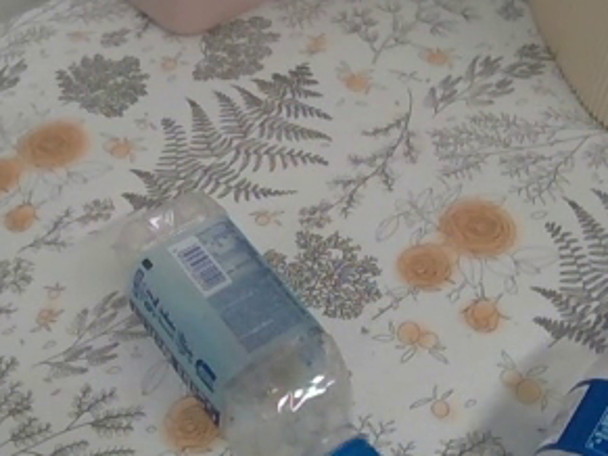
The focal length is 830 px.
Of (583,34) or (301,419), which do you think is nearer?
(301,419)

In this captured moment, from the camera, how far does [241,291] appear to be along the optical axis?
0.363m

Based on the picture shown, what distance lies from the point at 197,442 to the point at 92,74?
0.267 meters

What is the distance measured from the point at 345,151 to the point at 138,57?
0.517 feet

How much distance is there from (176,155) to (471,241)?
175 mm

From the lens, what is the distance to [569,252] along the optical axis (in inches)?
17.90

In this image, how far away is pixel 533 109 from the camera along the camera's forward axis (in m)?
0.522

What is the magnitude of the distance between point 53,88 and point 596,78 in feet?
1.092

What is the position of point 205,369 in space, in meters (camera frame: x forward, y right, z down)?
(0.349, -0.042, 0.060)

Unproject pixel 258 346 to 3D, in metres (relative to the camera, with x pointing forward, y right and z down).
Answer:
(0.348, -0.020, 0.050)

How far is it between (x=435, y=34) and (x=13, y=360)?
1.136 feet

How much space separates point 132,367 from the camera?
0.397 meters

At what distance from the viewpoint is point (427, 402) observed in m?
0.394

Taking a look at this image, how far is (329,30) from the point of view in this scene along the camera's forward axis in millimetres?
564

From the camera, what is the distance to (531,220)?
46.7 cm

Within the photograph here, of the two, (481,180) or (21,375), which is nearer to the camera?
(21,375)

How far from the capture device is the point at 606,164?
1.627 feet

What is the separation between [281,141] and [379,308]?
12.8 cm

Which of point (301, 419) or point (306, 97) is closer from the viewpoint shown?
point (301, 419)

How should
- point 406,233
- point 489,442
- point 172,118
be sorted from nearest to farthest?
1. point 489,442
2. point 406,233
3. point 172,118

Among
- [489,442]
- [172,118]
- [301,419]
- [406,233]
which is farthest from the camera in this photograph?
[172,118]

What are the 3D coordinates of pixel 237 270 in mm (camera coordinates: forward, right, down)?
(370, -31, 19)

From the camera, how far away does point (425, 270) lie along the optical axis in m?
0.442
